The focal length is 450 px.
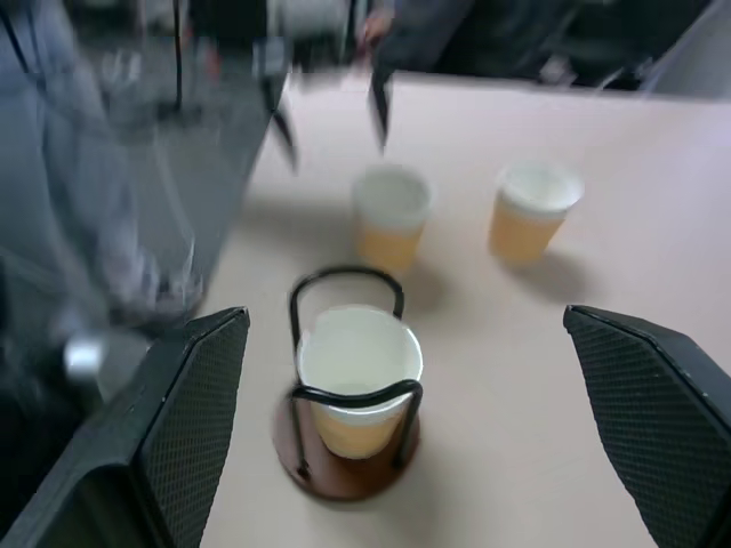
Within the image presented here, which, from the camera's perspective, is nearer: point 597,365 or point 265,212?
point 597,365

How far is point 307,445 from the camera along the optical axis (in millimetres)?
312

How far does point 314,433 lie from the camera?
1.043 ft

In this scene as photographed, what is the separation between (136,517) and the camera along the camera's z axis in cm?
6.0

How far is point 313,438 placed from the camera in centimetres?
31.5

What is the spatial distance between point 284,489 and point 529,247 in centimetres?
30.5

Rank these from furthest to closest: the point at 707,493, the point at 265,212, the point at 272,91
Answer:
1. the point at 265,212
2. the point at 272,91
3. the point at 707,493

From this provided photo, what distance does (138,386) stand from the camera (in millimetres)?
67

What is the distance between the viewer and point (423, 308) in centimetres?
40.3

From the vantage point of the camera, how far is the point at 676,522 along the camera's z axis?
6.9cm

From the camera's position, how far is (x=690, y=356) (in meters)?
0.072

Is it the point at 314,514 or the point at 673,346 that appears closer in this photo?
the point at 673,346

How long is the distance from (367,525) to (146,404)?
0.856 feet

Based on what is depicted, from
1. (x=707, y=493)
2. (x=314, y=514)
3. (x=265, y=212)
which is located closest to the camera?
(x=707, y=493)

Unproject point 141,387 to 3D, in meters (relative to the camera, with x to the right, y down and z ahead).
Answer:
(-0.032, 0.017, 0.067)

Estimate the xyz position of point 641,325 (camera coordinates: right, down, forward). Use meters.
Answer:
(0.052, 0.009, 0.082)

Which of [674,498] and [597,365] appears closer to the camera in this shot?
[674,498]

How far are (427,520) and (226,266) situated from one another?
0.914 ft

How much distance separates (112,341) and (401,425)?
322mm

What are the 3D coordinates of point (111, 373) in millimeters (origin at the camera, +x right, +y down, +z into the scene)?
(-246, 98, 447)

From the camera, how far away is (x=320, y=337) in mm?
267

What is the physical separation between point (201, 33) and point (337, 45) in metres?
0.097

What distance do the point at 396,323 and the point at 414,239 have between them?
0.153m
